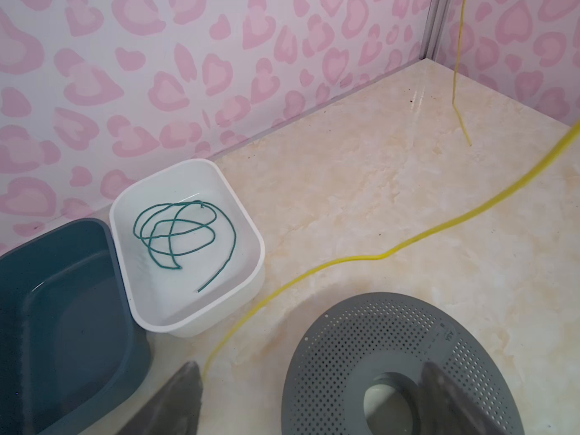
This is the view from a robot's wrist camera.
[request] Suppose the gripper grabbed at its current spot and missed the grey spool at column 459, row 340; from the camera's view, was the miss to the right or left of the grey spool at column 459, row 340?
[reply] left
[request] Which of the gripper's sides, right or left, faces away from the grey spool at column 459, row 340 from the wrist camera's view?
[reply] left
